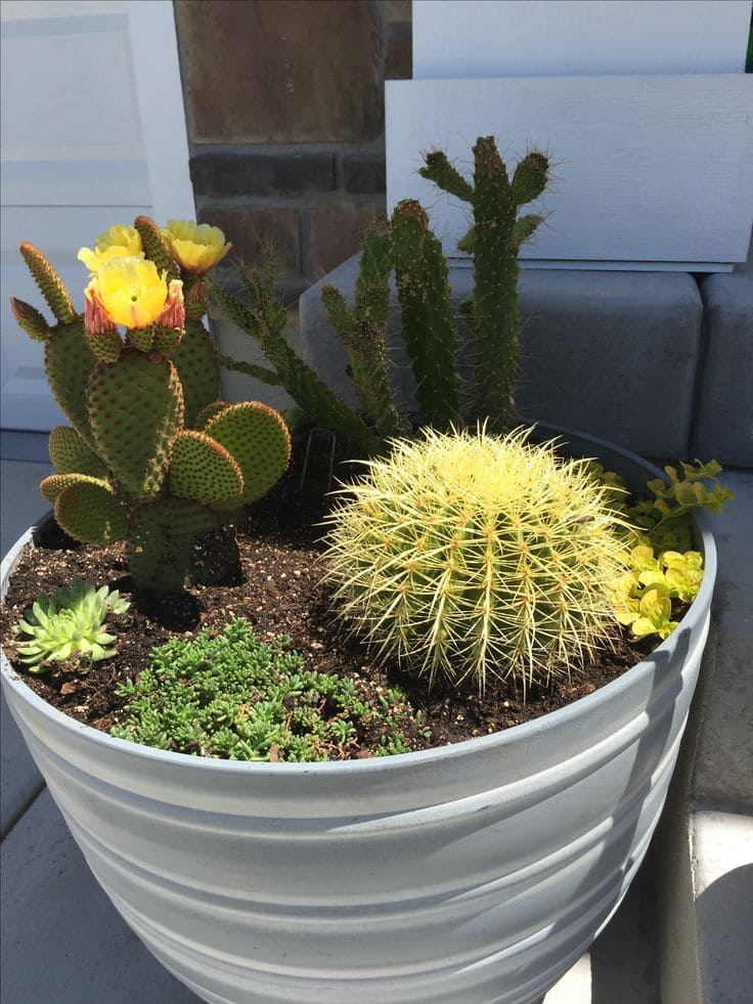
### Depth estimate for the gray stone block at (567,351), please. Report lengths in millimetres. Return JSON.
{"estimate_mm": 1148}

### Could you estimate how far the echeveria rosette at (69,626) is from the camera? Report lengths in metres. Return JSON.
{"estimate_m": 0.882}

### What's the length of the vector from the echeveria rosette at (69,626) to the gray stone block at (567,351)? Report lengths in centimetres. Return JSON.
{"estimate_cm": 52.5}

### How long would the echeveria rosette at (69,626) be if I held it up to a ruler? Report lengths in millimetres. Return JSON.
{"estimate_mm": 83}

